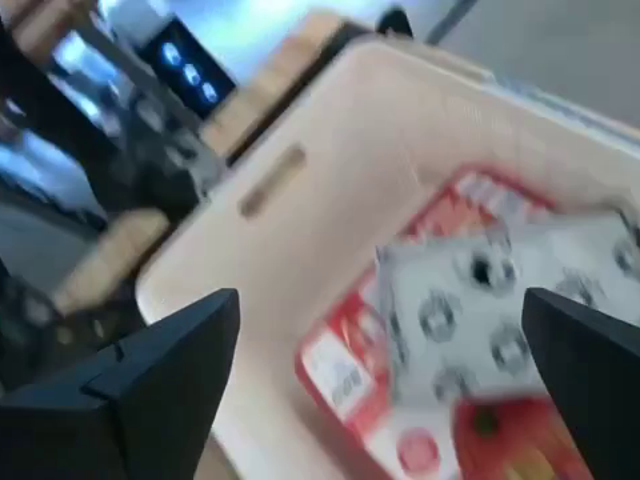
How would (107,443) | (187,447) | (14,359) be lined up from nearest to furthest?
(107,443), (187,447), (14,359)

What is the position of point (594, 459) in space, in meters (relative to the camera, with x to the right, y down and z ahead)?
(0.053, 0.042, 0.079)

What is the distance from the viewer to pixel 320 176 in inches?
15.62

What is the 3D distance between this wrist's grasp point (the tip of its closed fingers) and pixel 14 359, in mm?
408

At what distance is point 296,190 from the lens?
387 millimetres

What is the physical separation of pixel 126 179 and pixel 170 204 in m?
0.060

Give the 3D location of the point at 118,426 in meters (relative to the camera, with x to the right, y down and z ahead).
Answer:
(-0.028, 0.026, 0.062)

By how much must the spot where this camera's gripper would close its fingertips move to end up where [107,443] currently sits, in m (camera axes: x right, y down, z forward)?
(-0.047, 0.009, -0.048)

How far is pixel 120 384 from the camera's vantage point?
0.063 metres

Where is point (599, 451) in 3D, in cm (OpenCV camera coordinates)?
(5.3, 4.0, 7.8)

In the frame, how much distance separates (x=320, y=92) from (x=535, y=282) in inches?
8.86

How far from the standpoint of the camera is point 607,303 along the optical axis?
26.5cm

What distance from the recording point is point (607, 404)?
75 mm

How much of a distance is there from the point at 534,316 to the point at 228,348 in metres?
0.072

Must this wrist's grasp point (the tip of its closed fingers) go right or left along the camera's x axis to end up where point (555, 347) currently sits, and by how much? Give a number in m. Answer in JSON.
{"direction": "right", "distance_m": 0.033}

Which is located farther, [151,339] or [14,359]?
[14,359]

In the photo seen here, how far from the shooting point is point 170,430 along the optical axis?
0.250 ft

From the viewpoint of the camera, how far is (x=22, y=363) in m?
0.392

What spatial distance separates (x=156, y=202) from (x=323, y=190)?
217 millimetres

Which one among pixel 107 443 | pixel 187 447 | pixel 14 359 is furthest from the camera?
pixel 14 359

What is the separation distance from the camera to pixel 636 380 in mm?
68

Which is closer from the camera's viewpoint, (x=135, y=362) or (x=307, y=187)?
(x=135, y=362)

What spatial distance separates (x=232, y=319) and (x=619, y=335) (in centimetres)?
8.0

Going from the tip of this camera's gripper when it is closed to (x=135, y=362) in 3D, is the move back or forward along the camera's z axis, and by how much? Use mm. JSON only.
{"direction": "back", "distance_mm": 38}

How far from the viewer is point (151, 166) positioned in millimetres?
509

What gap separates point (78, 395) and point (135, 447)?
13 mm
